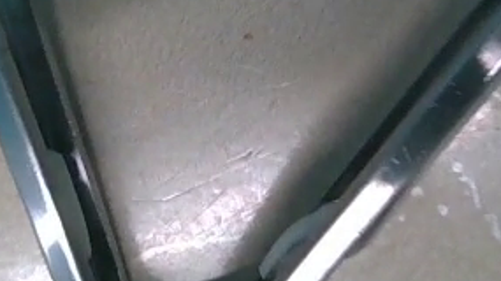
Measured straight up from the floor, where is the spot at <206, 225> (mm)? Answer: about 0mm
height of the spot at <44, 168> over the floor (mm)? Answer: about 18mm
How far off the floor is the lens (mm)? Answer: about 133mm
